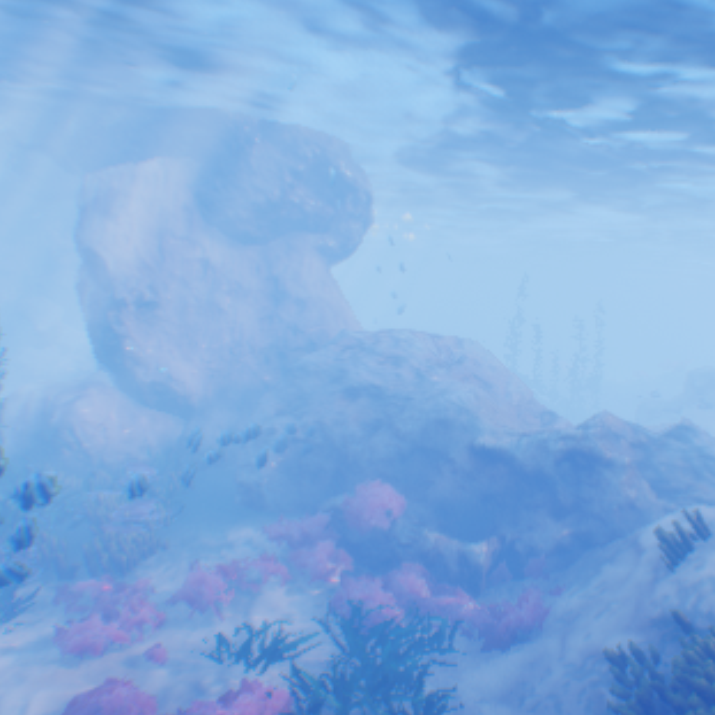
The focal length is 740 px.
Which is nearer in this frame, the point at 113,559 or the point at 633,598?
the point at 633,598

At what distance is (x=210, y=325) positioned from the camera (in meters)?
25.7

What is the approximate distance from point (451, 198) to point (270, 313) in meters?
18.7

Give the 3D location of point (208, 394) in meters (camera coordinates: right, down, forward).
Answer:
(-4.52, 1.17, 24.89)

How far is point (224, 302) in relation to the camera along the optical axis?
26.0 m

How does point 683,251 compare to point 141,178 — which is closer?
point 141,178

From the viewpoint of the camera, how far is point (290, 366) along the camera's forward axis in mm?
26220

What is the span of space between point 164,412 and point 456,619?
1324 cm

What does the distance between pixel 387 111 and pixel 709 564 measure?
18091 millimetres

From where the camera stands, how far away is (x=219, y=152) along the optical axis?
89.0ft

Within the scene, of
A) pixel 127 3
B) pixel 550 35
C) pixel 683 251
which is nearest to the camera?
pixel 550 35

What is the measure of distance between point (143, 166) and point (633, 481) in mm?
18940

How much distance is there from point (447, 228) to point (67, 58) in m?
37.2

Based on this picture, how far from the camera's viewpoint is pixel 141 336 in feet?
78.9

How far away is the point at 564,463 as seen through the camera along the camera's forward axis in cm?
1650

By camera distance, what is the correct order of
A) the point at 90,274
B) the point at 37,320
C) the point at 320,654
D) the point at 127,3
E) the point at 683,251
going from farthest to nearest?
the point at 683,251 > the point at 37,320 > the point at 90,274 > the point at 127,3 > the point at 320,654

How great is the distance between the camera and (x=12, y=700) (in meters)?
12.5

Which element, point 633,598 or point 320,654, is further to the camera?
point 320,654

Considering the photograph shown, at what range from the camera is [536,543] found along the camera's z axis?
1592cm

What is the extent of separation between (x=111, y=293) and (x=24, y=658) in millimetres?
12341

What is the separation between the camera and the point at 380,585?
51.5 feet

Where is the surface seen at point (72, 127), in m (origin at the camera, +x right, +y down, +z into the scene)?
(-10.29, -8.63, 30.13)

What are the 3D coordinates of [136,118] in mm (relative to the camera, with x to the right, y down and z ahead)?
(-7542, -8546, 28253)
